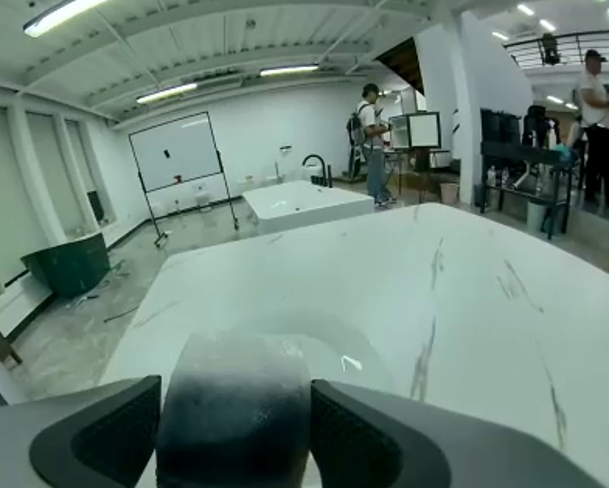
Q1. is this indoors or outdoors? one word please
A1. indoors

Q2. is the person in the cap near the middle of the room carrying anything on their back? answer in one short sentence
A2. yes, they're wearing a backpack.

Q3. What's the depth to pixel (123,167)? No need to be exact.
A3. 443 centimeters

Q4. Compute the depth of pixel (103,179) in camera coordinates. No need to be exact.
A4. 352 centimeters

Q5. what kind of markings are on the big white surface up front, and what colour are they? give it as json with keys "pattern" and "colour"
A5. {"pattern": "marble-like veins", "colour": "grey"}

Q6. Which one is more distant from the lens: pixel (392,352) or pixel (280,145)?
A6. Pixel (280,145)

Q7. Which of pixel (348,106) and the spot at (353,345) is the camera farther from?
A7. Pixel (348,106)

